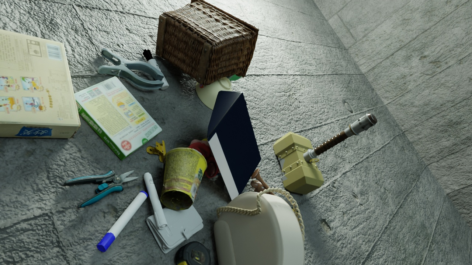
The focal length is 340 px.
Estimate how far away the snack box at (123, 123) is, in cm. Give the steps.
Endpoints: (90, 86), (141, 146)
Actual span ≈ 17.5 cm
Span in pixels = √((141 - 90)² + (146 - 86)²) = 79 px
Distance = focal length × actual span / span in pixels = 340 × 17.5 / 79 = 75.3 cm
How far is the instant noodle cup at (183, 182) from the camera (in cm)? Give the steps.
Endpoints: (183, 147), (183, 210)
Actual span ≈ 13.4 cm
Span in pixels = 210 - 147 = 63 px
Distance = focal length × actual span / span in pixels = 340 × 13.4 / 63 = 72.3 cm
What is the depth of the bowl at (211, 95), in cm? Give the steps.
Endpoints: (195, 89), (231, 89)
Actual span ≈ 11.1 cm
Span in pixels = 231 - 195 = 36 px
Distance = focal length × actual span / span in pixels = 340 × 11.1 / 36 = 104.8 cm
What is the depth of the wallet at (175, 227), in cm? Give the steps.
Endpoints: (154, 237), (198, 212)
Actual span ≈ 10.5 cm
Span in pixels = √((198 - 154)² + (237 - 212)²) = 51 px
Distance = focal length × actual span / span in pixels = 340 × 10.5 / 51 = 70.0 cm
